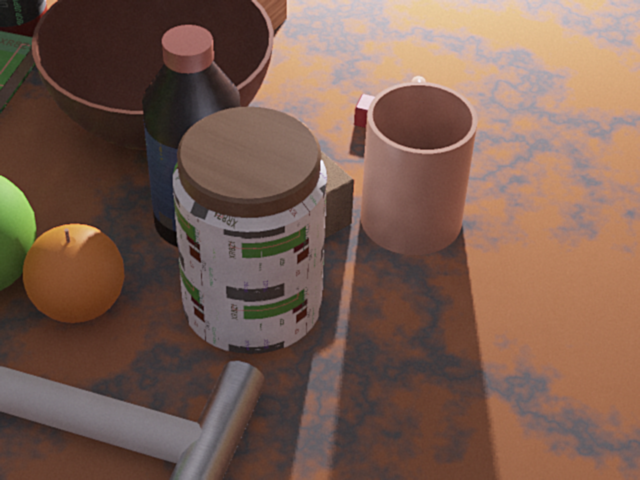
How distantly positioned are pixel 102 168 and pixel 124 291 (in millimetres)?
119

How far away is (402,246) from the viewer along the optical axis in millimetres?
817

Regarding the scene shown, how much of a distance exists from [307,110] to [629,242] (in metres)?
0.255

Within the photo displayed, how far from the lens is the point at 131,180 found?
865mm

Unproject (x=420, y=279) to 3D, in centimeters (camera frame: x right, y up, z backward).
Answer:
(6.6, -2.6, -80.7)

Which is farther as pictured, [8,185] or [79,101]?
[79,101]

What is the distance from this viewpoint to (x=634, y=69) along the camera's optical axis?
0.967 metres

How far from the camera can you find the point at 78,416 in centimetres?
69.7

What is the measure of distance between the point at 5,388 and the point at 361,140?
12.85 inches

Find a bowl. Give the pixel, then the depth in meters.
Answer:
[130,55], 0.939 meters

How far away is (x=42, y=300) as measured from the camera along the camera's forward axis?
74.2cm

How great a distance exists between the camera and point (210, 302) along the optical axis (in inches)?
28.65

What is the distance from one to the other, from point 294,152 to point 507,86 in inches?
12.17

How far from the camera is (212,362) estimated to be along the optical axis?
75.5cm

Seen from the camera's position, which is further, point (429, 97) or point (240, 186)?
point (429, 97)

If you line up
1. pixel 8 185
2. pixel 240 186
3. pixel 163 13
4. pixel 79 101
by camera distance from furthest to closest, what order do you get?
pixel 163 13, pixel 79 101, pixel 8 185, pixel 240 186

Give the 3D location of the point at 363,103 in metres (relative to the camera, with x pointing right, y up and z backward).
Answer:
(0.032, 0.100, -0.902)

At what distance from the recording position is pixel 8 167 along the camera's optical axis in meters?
0.871
